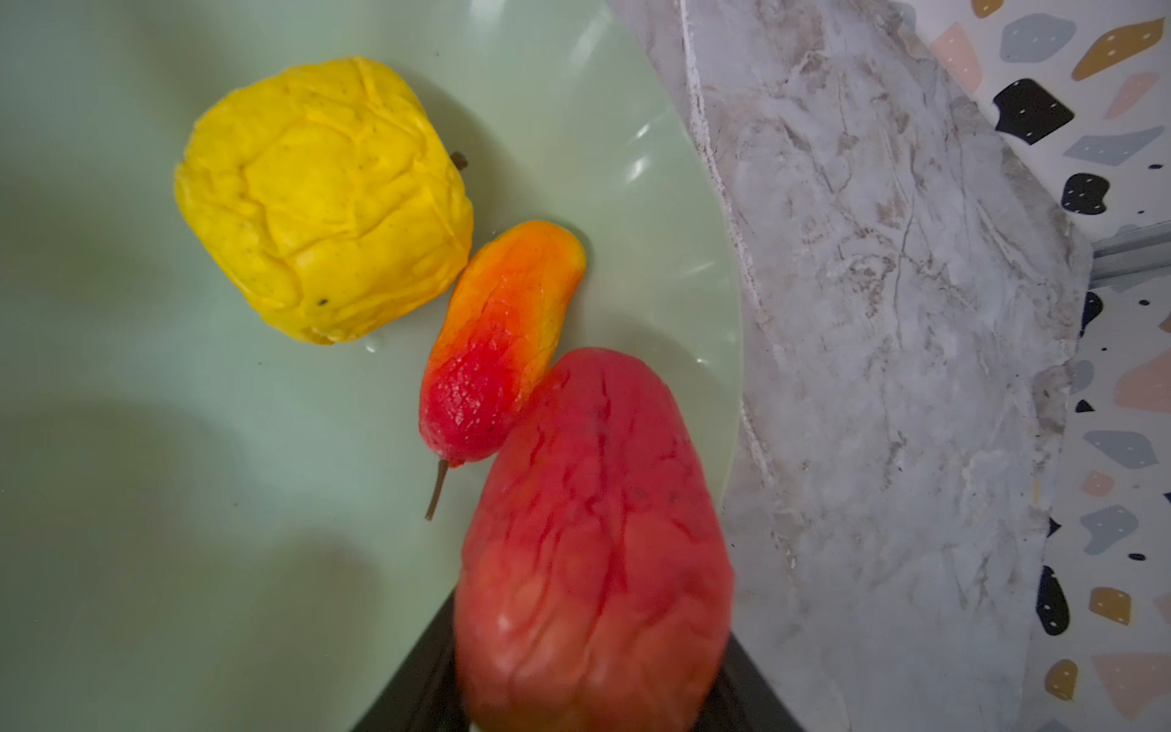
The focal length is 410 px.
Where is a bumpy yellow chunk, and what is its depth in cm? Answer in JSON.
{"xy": [327, 207], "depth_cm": 9.6}
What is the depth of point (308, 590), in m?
0.130
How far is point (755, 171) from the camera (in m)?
0.224
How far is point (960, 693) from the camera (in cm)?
24.3
